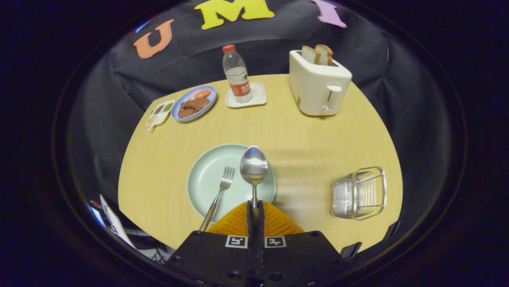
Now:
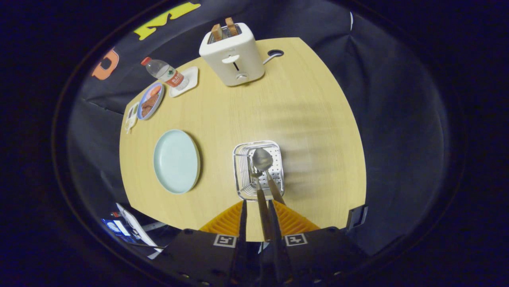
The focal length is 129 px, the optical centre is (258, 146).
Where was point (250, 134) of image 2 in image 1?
[331, 167]
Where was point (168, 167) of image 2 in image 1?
[210, 189]
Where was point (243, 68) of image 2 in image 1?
[332, 101]
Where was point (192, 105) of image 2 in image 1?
[260, 123]
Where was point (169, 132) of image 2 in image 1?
[228, 145]
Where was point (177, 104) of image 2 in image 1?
[236, 117]
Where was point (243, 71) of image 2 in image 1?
[330, 104]
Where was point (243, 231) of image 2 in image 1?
on the gripper
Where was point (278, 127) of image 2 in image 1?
[352, 162]
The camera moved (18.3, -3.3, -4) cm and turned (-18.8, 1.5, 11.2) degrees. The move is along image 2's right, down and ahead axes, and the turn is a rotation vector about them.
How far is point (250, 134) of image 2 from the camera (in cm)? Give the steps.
In image 1: (331, 167)
Lens distortion: too large to triangulate
Estimated depth ≈ 30.7 cm
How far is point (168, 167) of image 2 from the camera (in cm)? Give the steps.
In image 1: (210, 189)
Lens distortion: too large to triangulate
Estimated depth ≈ 32.8 cm
